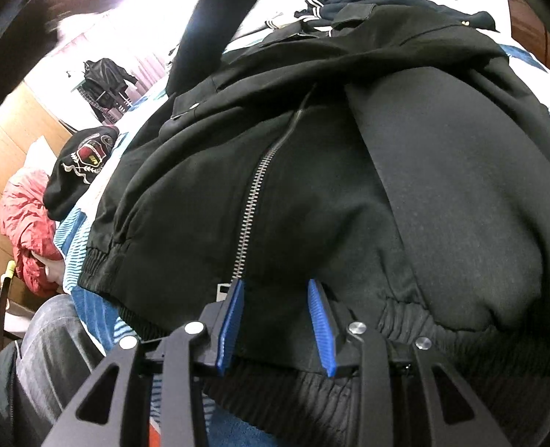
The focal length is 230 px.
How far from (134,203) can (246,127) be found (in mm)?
128

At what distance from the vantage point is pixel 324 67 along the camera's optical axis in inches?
6.59

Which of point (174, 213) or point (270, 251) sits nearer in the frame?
point (270, 251)

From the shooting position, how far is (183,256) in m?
0.14

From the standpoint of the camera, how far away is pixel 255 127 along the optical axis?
0.20 metres

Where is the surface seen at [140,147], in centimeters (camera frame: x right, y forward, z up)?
(-19.9, 27.8, 11.5)

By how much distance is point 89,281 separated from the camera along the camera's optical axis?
16.9 centimetres

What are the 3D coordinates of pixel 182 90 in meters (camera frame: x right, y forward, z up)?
(-0.180, 0.355, 0.259)

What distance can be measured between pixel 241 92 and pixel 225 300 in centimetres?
20.3

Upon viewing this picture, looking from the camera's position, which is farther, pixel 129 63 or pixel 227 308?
pixel 129 63

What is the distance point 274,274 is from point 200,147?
144 millimetres

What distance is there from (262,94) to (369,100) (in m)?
0.10

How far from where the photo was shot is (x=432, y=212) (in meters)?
0.09

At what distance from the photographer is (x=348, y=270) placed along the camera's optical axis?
0.12 meters

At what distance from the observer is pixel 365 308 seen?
0.10 meters

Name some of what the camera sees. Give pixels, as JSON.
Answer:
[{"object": "black printed garment", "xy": [81, 166]}, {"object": "large black zip jacket", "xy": [349, 177]}]

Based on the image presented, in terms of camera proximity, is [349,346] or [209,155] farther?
[209,155]

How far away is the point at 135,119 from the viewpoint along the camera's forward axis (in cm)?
67.8
